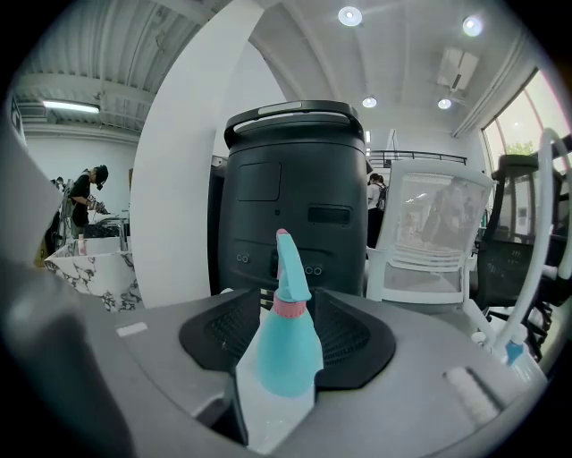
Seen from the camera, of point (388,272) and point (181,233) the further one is point (388,272).
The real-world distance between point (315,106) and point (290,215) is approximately 31cm.
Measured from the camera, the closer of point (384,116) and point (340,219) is point (340,219).
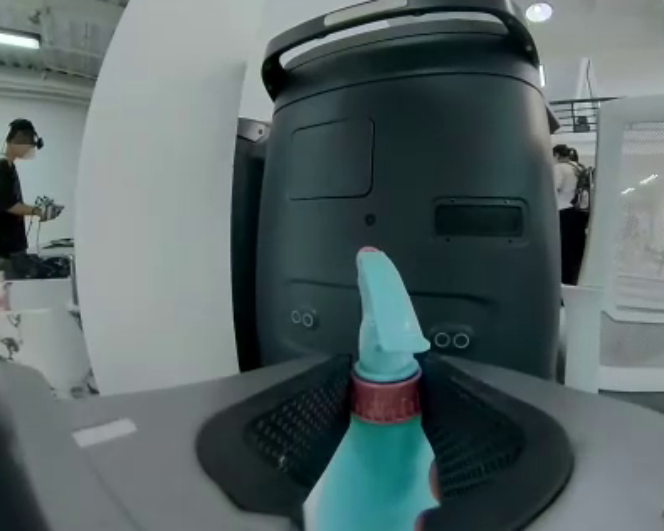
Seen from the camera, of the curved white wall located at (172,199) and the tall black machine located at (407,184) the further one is the curved white wall.
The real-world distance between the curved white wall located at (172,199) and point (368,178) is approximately 30cm.
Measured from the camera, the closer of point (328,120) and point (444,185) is point (444,185).
